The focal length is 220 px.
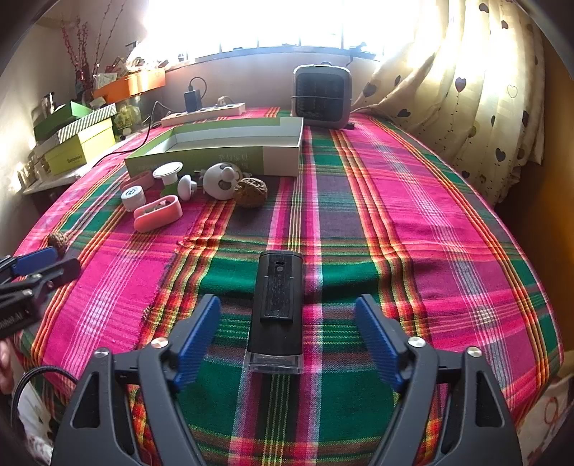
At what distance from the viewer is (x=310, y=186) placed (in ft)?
0.733

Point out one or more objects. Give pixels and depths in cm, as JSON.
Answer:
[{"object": "plaid-covered bench", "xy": [413, 215], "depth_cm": 18.7}]

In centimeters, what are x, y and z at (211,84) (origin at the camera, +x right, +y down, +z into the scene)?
(-26.1, -55.6, 61.1)

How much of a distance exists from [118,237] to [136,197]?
4.9 centimetres

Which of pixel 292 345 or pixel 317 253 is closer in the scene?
pixel 292 345

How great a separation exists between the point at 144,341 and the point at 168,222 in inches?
4.40

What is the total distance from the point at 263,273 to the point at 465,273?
0.514 feet

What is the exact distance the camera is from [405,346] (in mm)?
66

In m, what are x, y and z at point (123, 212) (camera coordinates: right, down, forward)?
(-0.182, -0.031, 0.200)

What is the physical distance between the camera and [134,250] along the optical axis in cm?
15.7

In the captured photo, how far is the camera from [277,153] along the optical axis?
0.727ft

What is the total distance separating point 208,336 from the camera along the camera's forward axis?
0.303ft

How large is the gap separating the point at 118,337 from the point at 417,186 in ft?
1.067

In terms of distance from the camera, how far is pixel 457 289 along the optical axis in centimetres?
12.3

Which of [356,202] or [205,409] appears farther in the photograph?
[356,202]

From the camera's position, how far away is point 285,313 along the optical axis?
0.320 feet

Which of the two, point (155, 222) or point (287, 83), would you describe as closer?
point (155, 222)

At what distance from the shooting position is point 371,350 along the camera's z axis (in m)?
0.083
